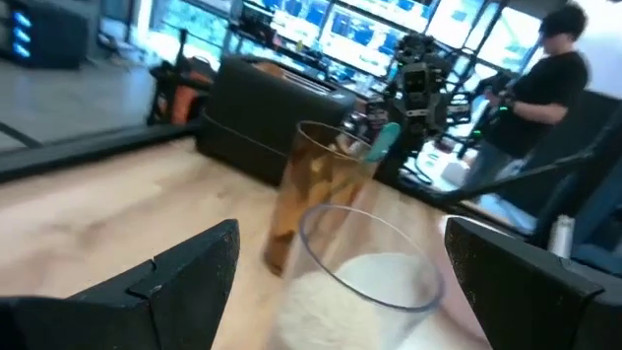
distance from camera to the point at [496, 323], in inches? Just the number. 3
Determine the distance from the point at [77, 75] to the point at [338, 30]. Answer in inches. Just the number. 129
distance the point at [421, 73] and the point at [183, 144]
Answer in inches. Just the number. 17
How far away from the viewer does the point at [52, 187] sit, in inches? Just the number. 14
Measure how far the point at [71, 74] and the point at [496, 323] are from each other. Answer in inches. Just the number. 161
Which is at less depth: the point at [77, 75] or the point at [421, 73]? point at [421, 73]
